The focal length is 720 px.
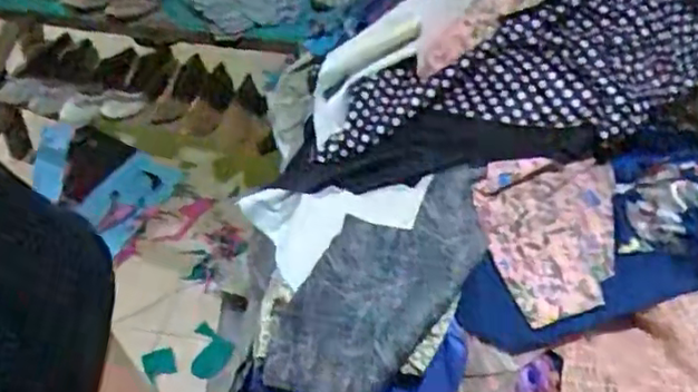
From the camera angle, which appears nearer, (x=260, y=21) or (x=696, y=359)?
(x=696, y=359)

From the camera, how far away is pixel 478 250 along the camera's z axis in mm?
902

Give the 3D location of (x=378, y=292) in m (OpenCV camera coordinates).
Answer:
(0.037, 0.119, 0.896)

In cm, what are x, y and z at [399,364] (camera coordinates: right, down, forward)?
(6.1, 20.5, 87.7)

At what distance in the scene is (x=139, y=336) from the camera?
63.25 inches

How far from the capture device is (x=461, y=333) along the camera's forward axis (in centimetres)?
89.3

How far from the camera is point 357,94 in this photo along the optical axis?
1.015m

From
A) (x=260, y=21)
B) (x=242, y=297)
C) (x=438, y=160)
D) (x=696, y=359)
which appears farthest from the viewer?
(x=242, y=297)

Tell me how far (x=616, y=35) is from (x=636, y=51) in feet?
0.117

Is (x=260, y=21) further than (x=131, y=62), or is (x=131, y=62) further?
(x=131, y=62)

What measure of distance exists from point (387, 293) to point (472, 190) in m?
0.174

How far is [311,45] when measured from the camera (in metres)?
1.225

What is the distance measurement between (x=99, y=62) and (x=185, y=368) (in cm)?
89.7

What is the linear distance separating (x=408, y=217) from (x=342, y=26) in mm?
373

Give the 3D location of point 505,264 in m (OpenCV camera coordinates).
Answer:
(0.192, 0.084, 0.886)

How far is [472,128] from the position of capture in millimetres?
988

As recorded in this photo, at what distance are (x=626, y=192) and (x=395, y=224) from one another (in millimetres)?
314

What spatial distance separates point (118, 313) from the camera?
1653 mm

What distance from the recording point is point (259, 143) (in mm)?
1828

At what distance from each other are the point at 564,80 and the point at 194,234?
114.3cm

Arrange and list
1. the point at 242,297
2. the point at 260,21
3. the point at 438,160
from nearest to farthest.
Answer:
the point at 438,160
the point at 260,21
the point at 242,297

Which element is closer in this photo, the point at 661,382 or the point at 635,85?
the point at 661,382

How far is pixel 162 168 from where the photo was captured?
192.0 cm
